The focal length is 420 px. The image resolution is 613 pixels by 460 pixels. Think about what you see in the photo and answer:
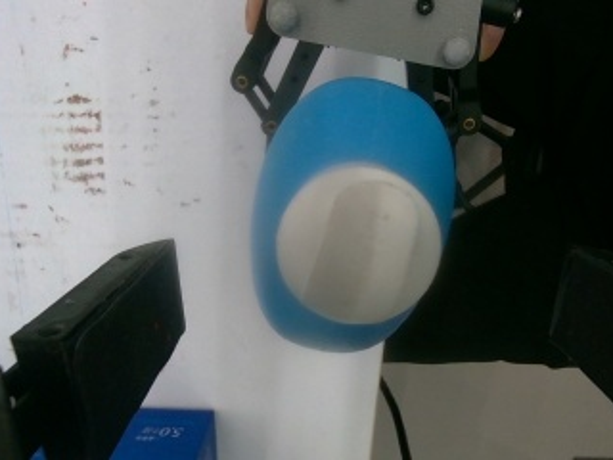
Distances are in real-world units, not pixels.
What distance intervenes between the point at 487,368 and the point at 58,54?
123.3cm

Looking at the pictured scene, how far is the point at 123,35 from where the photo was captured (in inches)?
11.16

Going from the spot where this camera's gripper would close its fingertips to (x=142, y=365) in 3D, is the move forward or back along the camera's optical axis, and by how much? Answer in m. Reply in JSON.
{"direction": "back", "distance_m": 0.030}

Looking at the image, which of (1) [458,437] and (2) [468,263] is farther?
(1) [458,437]

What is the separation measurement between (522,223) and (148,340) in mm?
419

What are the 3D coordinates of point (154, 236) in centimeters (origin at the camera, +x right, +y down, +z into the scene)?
(-11.5, 0.5, 31.9)

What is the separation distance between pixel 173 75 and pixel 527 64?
0.31m

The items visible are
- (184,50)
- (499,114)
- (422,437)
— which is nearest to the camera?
(184,50)

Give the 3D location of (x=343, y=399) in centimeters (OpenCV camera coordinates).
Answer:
(3.2, 14.6, 35.5)

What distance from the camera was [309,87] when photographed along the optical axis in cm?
29.3

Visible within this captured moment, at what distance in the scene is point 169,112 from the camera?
29.7cm

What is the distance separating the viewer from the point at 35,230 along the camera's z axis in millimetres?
317

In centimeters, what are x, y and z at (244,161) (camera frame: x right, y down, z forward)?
(-4.5, -5.0, 30.7)

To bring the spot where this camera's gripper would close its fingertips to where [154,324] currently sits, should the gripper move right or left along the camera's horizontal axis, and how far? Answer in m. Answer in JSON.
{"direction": "left", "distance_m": 0.046}

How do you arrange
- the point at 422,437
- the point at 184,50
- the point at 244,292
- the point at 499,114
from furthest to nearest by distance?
the point at 422,437 > the point at 499,114 > the point at 244,292 > the point at 184,50

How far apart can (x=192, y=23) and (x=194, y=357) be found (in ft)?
0.82

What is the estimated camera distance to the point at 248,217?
316mm

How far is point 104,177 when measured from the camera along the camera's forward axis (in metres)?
0.31

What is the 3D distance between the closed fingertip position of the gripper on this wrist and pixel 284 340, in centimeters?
24.5

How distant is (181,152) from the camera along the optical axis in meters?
0.30

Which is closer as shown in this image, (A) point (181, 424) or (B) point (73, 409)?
(B) point (73, 409)

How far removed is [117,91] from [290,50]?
12.3 centimetres

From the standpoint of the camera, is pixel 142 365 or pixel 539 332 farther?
pixel 539 332

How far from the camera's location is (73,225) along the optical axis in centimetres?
31.6

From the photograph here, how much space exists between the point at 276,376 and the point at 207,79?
0.24 m

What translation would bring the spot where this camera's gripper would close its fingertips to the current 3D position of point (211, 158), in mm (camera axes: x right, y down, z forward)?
(-84, -59, 194)

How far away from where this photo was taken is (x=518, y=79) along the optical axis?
0.39m
